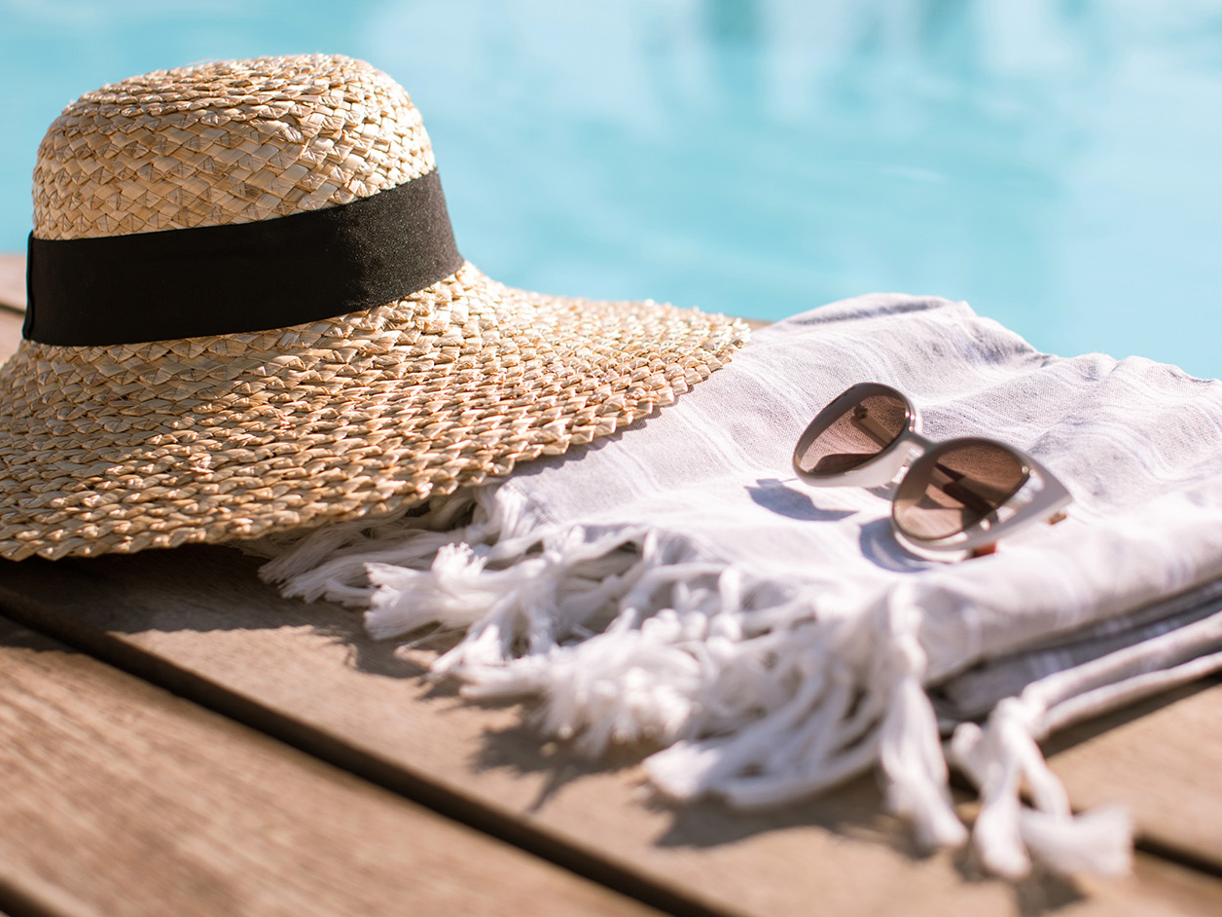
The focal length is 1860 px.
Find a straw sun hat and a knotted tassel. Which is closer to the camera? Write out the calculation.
Straw sun hat: at (241, 336), depth ≈ 85.8 cm
Knotted tassel: at (1047, 811), depth ≈ 61.9 cm
Compare the depths: 61.9 < 85.8
Closer to the camera: knotted tassel
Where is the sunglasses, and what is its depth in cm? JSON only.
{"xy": [934, 478], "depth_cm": 76.2}
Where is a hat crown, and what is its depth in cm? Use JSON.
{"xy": [224, 145], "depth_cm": 84.2}
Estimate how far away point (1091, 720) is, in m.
0.681
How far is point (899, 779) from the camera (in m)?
0.628
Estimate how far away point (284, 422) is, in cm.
82.7
